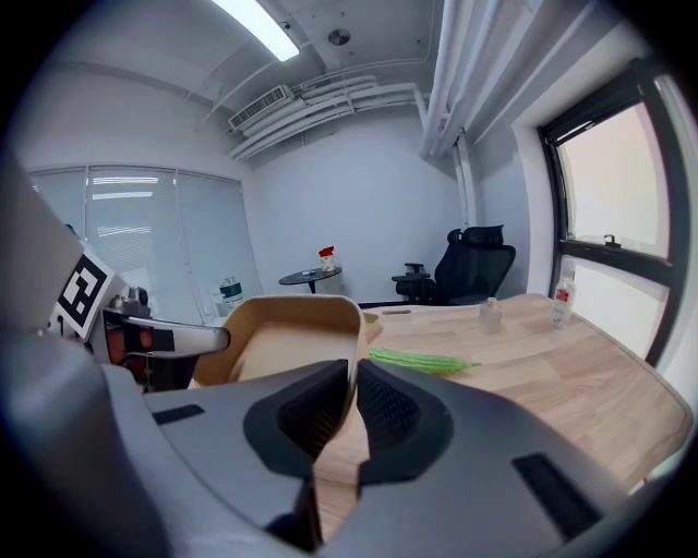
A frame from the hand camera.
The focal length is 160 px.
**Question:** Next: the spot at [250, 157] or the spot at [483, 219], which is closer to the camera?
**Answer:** The spot at [483, 219].

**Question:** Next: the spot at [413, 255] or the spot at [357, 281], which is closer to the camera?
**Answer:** The spot at [413, 255].

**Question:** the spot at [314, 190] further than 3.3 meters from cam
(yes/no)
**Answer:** No.

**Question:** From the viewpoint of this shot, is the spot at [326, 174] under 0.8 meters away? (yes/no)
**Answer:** No.

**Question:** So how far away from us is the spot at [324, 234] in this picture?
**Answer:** 2.2 meters.

